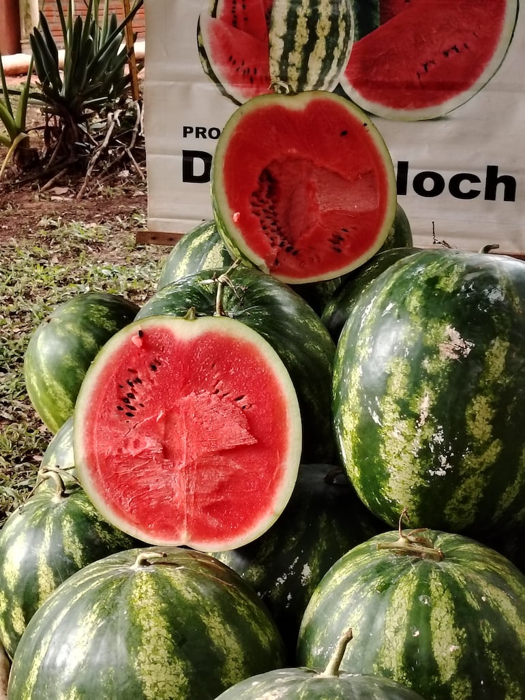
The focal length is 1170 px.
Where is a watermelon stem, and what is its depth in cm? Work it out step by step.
Pixel: (412, 543)
Opposite edges: (379, 542), (442, 555)
Size in the image = √((442 − 379)² + (555 − 542)²) = 64 px
Physical size ≈ 6.3 cm
Depth = focal length × physical size / size in the image = 1170 × 6.3 / 64 = 115.2 cm
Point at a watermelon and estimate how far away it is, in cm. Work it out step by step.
Pixel: (189, 432)
Opposite edges: (147, 318), (229, 547)
Size in the image = √((229 − 147)² + (547 − 318)²) = 243 px
Physical size ≈ 26.7 cm
Depth = focal length × physical size / size in the image = 1170 × 26.7 / 243 = 128.6 cm
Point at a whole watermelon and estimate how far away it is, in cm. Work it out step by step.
Pixel: (303, 545)
Opposite edges: (266, 604), (344, 475)
Size in the image = √((344 − 266)² + (604 − 475)²) = 151 px
Physical size ≈ 16.6 cm
Depth = focal length × physical size / size in the image = 1170 × 16.6 / 151 = 128.6 cm
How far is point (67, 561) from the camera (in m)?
1.313
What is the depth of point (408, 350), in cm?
119.2
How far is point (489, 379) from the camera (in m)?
1.165
